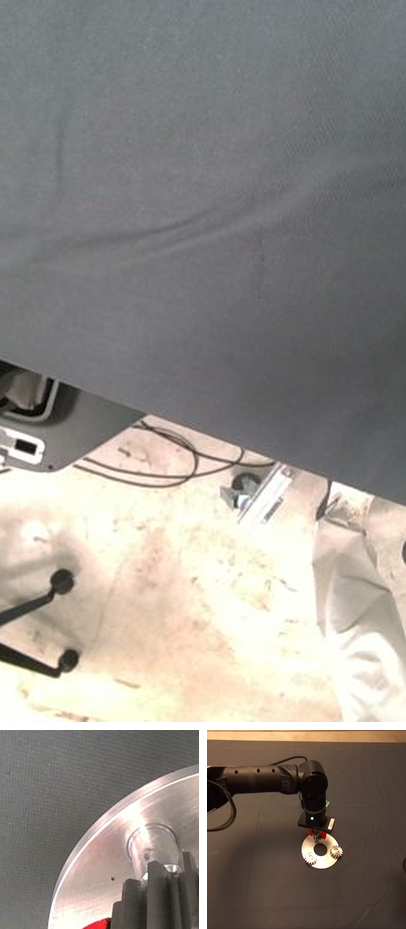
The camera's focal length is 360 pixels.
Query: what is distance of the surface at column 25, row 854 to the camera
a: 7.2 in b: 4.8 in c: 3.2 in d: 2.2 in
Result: b
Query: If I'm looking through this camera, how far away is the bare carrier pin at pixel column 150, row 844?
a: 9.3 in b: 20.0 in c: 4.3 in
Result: c
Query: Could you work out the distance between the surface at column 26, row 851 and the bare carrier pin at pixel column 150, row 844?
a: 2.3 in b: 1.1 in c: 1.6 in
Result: c
